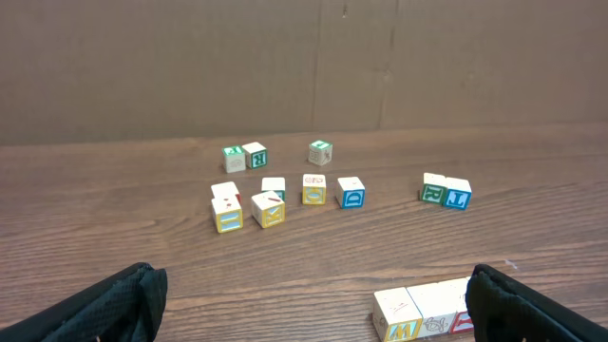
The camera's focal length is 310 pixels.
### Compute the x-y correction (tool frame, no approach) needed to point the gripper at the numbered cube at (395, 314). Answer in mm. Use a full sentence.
The sideways and vertical offset from the gripper's axis to the numbered cube at (395, 314) is 73 mm to the right and 139 mm down.

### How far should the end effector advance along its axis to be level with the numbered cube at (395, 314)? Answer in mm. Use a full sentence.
The gripper's remaining advance to be level with the numbered cube at (395, 314) is 100 mm.

